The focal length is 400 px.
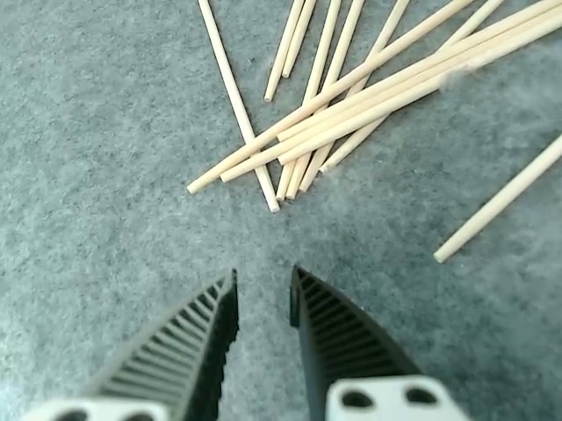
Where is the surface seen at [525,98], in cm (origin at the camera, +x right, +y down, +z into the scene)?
(9.4, -4.0, 14.9)

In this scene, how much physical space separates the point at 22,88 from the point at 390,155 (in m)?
0.21

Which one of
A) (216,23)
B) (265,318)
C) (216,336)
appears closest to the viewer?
(216,336)

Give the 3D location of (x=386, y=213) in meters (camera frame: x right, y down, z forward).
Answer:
(0.040, 0.002, 0.143)

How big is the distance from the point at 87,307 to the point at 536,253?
0.550 feet

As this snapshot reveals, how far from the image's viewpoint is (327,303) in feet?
0.34

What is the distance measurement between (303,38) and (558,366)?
0.16 m

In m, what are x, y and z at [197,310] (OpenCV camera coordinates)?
(-0.020, 0.027, 0.103)

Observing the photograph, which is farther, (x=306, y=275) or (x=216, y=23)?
(x=216, y=23)

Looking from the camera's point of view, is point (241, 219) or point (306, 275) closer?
point (306, 275)

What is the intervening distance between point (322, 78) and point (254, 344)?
0.11m

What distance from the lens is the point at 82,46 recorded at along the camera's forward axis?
8.82 inches

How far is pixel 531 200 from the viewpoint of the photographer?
0.13 meters

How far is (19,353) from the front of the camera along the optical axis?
168 mm

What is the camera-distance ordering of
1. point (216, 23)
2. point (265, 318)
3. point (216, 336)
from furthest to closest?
1. point (216, 23)
2. point (265, 318)
3. point (216, 336)

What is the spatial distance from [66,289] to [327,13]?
0.17 meters

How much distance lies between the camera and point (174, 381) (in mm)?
79

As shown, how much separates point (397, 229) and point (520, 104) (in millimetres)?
67

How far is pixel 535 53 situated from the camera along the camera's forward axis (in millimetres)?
150

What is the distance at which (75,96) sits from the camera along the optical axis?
21.3 cm

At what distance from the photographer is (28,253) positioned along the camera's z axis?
0.611ft

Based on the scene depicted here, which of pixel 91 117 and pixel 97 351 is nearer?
pixel 97 351

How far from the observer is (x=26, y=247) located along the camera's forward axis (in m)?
0.19
